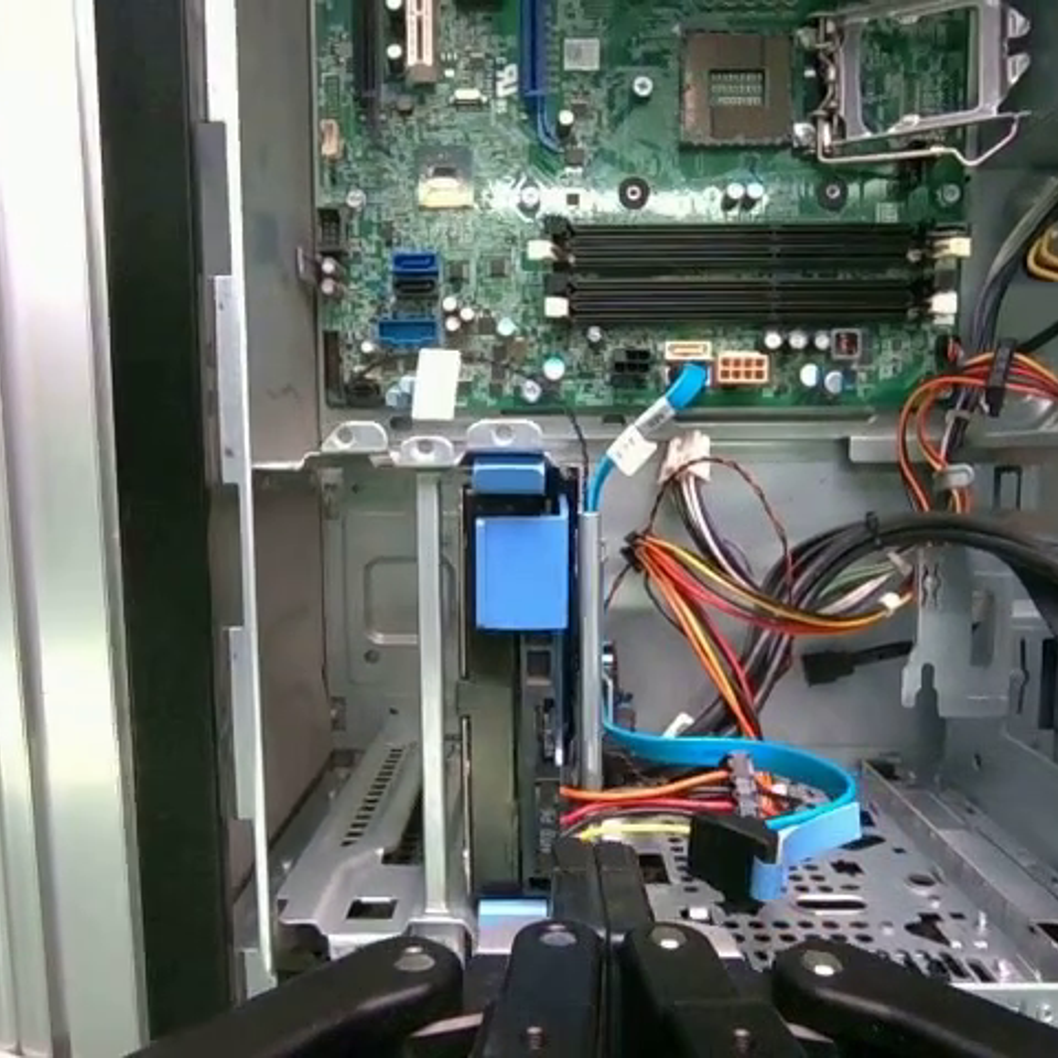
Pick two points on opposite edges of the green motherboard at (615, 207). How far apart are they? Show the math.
Actual size ~ 24.0 cm
Opposite edges: (320, 207), (964, 207)
Size in pixels = 964 - 320 = 644 px
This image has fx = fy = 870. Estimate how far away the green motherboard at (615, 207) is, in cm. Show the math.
Depth = focal length * actual size / size in pixels = 870 * 24.0 / 644 = 32.4 cm
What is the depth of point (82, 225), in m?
0.347
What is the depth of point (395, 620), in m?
0.356
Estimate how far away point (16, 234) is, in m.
0.348
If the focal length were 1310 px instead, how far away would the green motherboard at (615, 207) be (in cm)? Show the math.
Depth = focal length * actual size / size in pixels = 1310 * 24.0 / 644 = 48.8 cm
